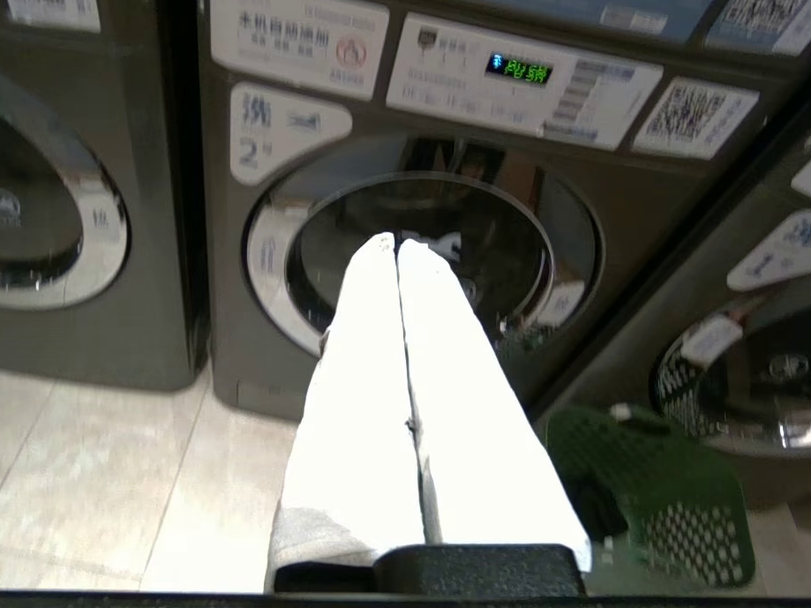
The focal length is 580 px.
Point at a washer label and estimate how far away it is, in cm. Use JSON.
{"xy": [296, 35], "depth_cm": 61.9}
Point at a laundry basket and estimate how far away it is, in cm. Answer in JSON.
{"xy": [685, 551], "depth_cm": 114.2}
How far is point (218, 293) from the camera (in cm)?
101.4
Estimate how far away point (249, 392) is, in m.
1.253
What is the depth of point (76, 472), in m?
1.207
